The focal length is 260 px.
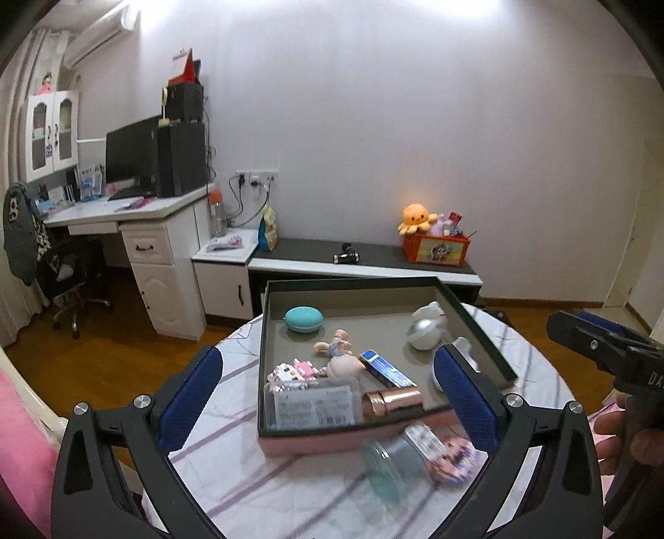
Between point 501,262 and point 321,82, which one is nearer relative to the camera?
point 321,82

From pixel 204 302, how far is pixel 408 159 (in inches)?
52.29

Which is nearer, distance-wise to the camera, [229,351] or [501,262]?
[229,351]

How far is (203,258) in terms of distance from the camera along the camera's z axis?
112.6 cm

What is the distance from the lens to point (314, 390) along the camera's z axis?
0.214 m

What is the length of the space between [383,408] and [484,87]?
1624 mm

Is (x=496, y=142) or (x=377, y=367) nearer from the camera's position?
(x=377, y=367)

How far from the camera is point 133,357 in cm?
102.6

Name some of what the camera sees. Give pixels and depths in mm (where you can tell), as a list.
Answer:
- white astronaut toy (425, 328): 304 mm
- blue box (386, 369): 278 mm
- dark-rimmed tray (353, 284): 384 mm
- clear labelled box (313, 404)
- teal case (304, 318): 337 mm
- copper cylinder (392, 403): 208 mm

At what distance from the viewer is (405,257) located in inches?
51.22

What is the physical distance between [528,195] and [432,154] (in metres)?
0.760

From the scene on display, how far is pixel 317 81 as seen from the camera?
40.69 inches

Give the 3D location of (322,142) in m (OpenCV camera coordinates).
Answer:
(-0.015, -0.673, 1.197)

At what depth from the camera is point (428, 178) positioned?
1250 millimetres

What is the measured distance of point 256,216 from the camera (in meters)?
1.388

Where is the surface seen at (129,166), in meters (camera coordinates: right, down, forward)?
(-1.177, -0.639, 1.103)

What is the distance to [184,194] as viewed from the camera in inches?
41.85

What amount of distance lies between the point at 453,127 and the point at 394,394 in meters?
1.411
